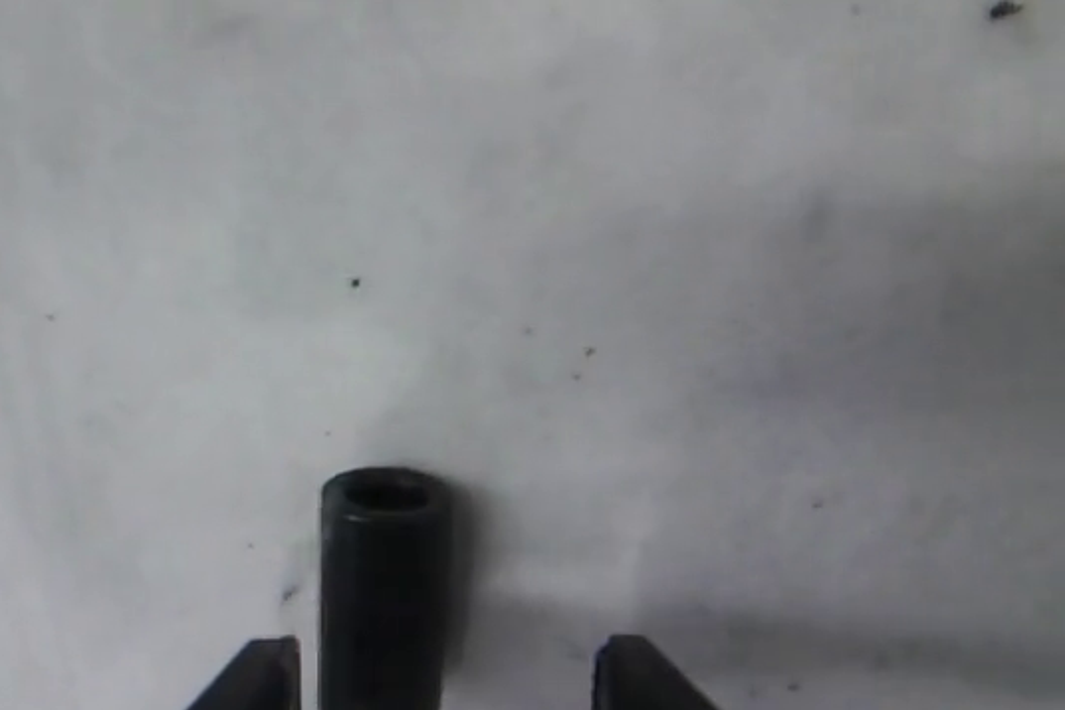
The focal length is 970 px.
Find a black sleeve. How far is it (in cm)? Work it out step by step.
Position in the image: (383, 595)
Edge pixels: (320, 603), (453, 605)
Apparent size = √((453 − 320)² + (605 − 603)²) = 133 px
True size ≈ 1.8 cm
Distance = focal length × true size / apparent size = 970 × 1.8 / 133 = 13.1 cm
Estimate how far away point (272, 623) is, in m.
0.156
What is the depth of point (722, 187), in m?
0.116
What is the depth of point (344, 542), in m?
0.127
